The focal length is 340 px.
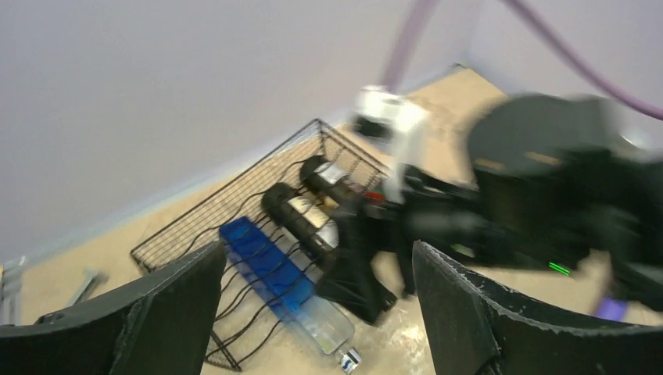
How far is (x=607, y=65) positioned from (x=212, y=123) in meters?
0.765

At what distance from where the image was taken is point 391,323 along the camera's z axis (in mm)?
541

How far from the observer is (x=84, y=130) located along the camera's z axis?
1.804 feet

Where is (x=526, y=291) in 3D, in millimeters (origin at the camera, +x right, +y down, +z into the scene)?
(317, 168, 557)

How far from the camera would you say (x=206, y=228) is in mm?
663

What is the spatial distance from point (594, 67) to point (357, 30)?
1.539 ft

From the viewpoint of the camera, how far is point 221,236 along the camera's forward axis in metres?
0.569

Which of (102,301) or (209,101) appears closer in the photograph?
(102,301)

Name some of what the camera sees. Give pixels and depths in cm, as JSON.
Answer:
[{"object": "rack", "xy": [234, 203], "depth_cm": 69.3}]

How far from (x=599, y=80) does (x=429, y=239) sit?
65.9cm

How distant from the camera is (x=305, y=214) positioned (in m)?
0.570

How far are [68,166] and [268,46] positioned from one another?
409 millimetres

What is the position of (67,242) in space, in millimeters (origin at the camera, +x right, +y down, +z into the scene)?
(-540, 105, 666)

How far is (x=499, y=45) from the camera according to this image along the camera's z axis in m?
0.812

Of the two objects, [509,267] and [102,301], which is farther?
[509,267]

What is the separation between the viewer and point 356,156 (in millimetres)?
742

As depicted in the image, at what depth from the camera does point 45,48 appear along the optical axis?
450 millimetres

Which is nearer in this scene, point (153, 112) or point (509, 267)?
point (509, 267)
